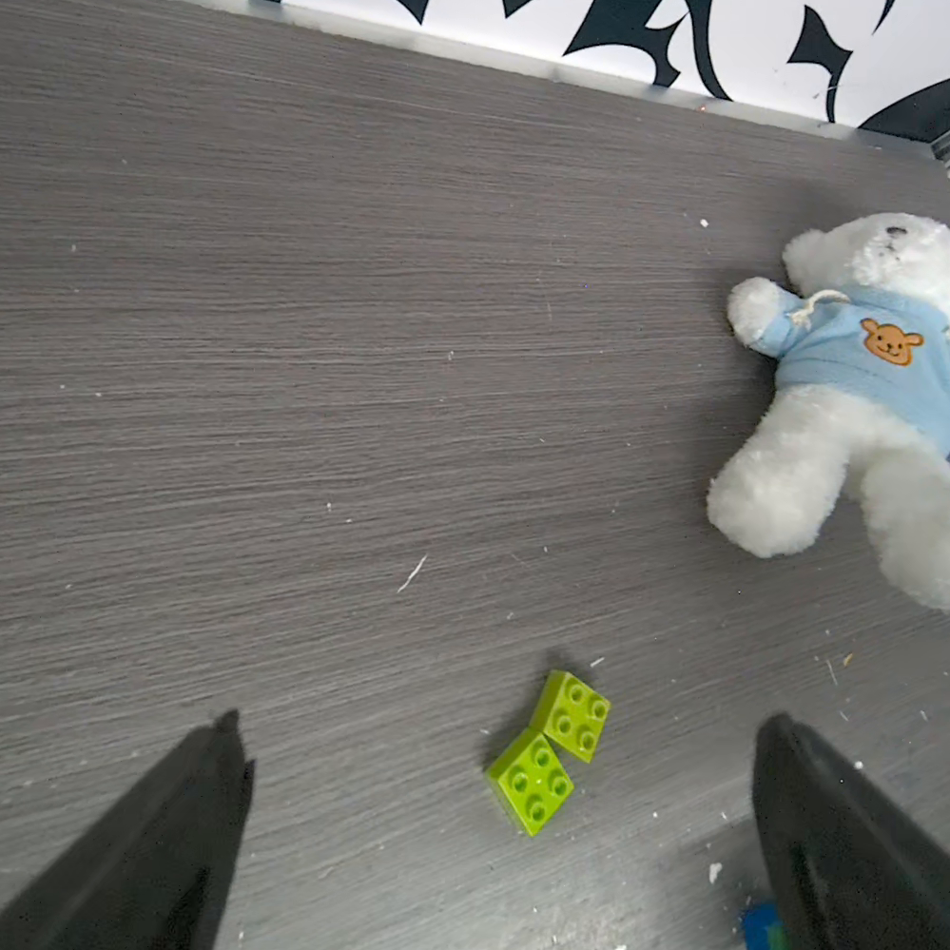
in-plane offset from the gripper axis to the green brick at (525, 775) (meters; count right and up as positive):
[0.019, -0.210]
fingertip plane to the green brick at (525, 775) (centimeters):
14.3
